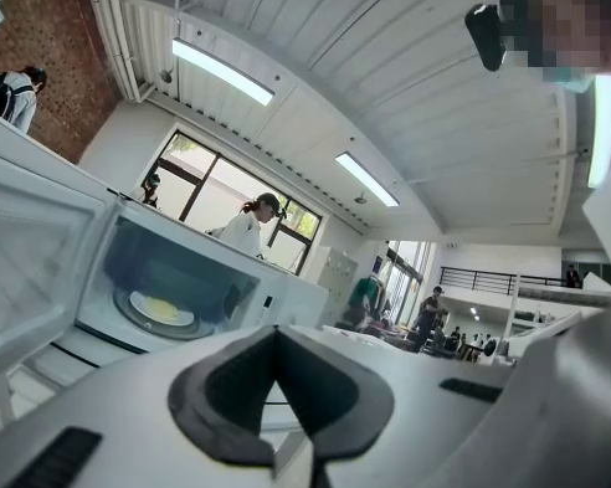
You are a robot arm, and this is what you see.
range to the spot at pixel (440, 214) (m): 2.79
plate position in the image: (162, 309)
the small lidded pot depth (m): not found
